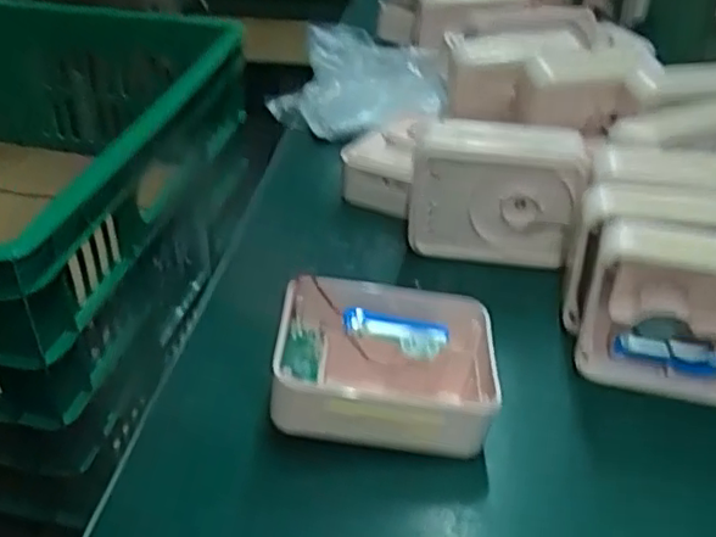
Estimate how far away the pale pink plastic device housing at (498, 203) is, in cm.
58.0
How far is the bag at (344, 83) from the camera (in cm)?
82.2
